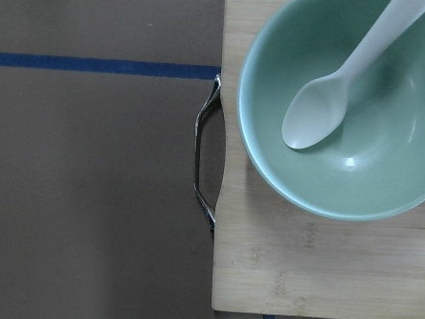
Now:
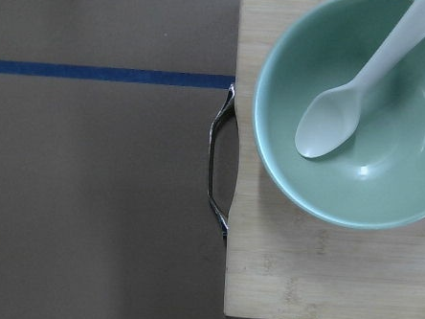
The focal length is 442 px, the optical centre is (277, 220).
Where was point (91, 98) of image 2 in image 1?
[74, 90]
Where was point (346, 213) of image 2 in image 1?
[333, 204]
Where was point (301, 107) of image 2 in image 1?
[287, 98]
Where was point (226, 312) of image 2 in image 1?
[214, 307]
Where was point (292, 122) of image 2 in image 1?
[278, 112]
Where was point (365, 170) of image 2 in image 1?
[352, 161]
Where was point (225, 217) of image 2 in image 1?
[212, 211]
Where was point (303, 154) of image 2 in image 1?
[290, 146]
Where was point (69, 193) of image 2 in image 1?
[53, 188]
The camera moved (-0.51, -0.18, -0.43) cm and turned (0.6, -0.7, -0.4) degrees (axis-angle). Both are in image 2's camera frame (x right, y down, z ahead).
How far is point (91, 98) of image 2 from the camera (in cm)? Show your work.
In image 1: (74, 90)
Lens distortion: small
Corrected for the turn = (74, 90) rotated by (-0.6, 0.7, 0.4) degrees = (82, 94)
Disparity in x = 82 - 91 = -9 px, too small to triangulate
Depth by eye: about 34.8 cm
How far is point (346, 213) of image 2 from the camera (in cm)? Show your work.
In image 1: (333, 204)
Lens distortion: small
Corrected for the turn = (333, 204) rotated by (-0.6, 0.7, 0.4) degrees = (339, 209)
Disparity in x = 339 - 346 = -7 px, too small to triangulate
Depth by eye: about 26.9 cm
